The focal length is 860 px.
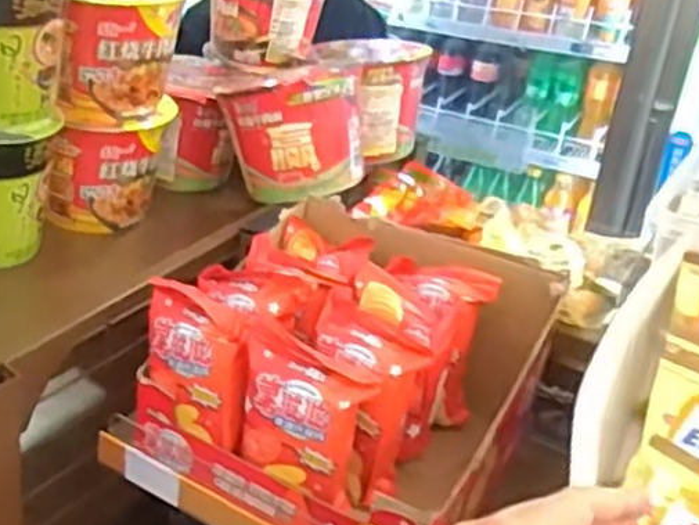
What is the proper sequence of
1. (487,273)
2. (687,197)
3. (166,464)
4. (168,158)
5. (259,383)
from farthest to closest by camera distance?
(168,158) → (687,197) → (487,273) → (166,464) → (259,383)

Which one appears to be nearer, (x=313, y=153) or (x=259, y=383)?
(x=259, y=383)

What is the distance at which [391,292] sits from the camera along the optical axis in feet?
1.948

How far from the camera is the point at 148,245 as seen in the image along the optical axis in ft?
2.618

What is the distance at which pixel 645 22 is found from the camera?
1836 mm

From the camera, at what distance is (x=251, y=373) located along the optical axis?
512 mm

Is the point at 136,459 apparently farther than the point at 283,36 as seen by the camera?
No

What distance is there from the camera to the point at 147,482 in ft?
1.895

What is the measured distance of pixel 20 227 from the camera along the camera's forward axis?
680 mm

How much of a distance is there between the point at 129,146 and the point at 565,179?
159.7cm

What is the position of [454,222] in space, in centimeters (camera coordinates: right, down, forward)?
(8.9, -3.7, 80.7)

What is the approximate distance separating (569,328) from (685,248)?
0.339ft

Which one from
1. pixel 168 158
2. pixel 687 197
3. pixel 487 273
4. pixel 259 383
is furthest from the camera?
pixel 168 158

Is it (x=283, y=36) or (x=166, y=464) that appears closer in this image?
(x=166, y=464)

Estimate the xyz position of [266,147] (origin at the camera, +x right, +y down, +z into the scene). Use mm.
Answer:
(-74, -102, 767)

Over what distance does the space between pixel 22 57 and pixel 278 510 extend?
1.231ft

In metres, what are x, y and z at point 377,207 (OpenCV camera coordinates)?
(0.022, -0.052, 0.816)

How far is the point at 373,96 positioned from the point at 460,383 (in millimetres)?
336

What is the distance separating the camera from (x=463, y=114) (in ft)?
7.493

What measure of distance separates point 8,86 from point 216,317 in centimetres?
26.1

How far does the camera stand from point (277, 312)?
1.866ft

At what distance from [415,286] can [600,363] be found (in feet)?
0.432

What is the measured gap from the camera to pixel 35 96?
641 mm
